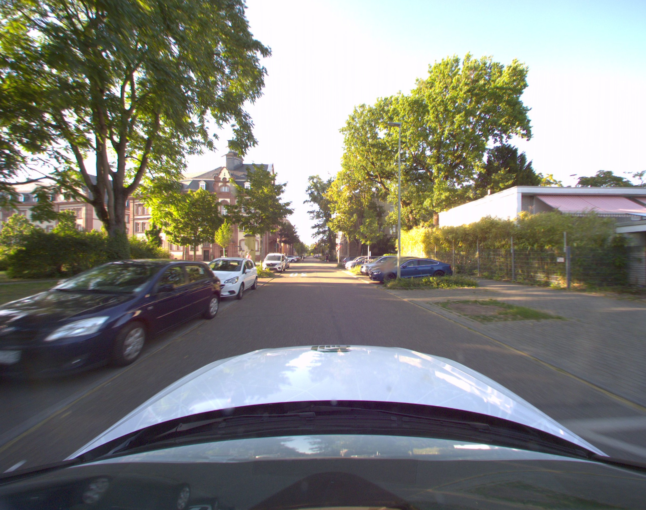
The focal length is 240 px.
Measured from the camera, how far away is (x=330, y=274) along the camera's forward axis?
66.0 ft

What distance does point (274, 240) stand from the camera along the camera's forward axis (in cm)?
6095

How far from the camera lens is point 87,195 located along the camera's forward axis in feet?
48.2

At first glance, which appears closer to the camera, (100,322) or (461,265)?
(100,322)

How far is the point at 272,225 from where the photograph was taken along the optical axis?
19.7 meters

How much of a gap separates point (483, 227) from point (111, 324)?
16462 mm

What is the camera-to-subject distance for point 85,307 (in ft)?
10.6

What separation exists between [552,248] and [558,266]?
793mm

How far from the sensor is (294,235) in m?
59.9

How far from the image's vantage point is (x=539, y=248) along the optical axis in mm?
11047

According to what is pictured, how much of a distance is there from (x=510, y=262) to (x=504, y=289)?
128 inches

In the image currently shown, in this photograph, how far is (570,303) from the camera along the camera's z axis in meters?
7.27

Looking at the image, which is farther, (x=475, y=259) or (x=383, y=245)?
(x=383, y=245)

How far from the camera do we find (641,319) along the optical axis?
547cm

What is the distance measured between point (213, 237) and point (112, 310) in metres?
33.5

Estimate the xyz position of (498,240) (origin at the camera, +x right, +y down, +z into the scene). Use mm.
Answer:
(9479, -707, 13400)

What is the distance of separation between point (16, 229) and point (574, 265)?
8056 centimetres

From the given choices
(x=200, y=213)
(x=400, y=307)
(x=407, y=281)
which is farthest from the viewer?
(x=200, y=213)

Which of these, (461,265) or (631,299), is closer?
(631,299)

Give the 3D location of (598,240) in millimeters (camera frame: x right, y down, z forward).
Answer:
(11758, -544, 10485)

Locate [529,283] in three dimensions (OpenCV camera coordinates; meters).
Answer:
(9.52, 1.37, 11.37)

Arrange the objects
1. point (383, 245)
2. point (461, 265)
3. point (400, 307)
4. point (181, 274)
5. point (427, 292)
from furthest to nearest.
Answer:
point (383, 245) > point (461, 265) > point (427, 292) > point (400, 307) > point (181, 274)

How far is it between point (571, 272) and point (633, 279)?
2325 millimetres
